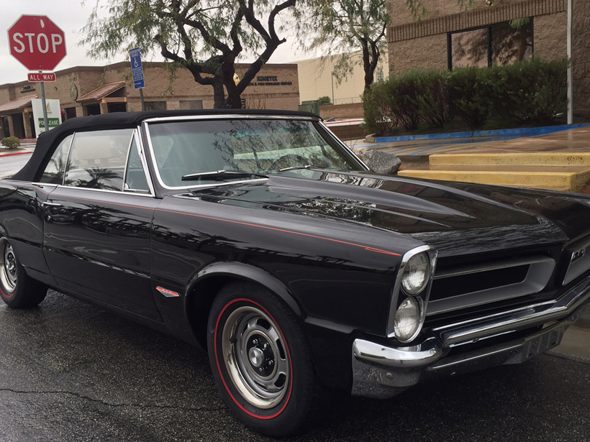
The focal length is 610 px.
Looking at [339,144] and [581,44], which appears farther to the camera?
[581,44]

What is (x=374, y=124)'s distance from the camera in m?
16.1

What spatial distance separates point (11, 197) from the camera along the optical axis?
14.7 feet

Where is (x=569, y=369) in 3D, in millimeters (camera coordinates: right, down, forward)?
(1535, 829, 3460)

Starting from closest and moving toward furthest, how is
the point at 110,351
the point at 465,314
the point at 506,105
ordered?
the point at 465,314, the point at 110,351, the point at 506,105

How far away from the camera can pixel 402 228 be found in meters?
2.47

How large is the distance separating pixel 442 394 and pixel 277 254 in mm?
1273

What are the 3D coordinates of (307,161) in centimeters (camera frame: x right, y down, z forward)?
(8, -38, 394)

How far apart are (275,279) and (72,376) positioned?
1.71 m

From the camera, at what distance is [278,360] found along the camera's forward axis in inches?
108

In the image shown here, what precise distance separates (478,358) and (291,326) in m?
0.75

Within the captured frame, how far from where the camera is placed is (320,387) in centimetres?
251

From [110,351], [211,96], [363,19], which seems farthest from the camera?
[211,96]

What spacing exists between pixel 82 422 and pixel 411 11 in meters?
15.0

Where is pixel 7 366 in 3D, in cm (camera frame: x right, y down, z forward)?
(-177, 90, 376)

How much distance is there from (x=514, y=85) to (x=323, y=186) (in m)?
11.1

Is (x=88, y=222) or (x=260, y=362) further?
(x=88, y=222)

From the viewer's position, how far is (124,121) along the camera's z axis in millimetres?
3709

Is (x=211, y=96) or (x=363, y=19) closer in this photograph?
(x=363, y=19)

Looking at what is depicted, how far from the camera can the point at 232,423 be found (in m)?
2.95

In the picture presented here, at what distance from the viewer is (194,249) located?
2918 millimetres

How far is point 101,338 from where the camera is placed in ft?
13.8

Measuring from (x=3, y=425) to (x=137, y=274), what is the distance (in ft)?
3.21
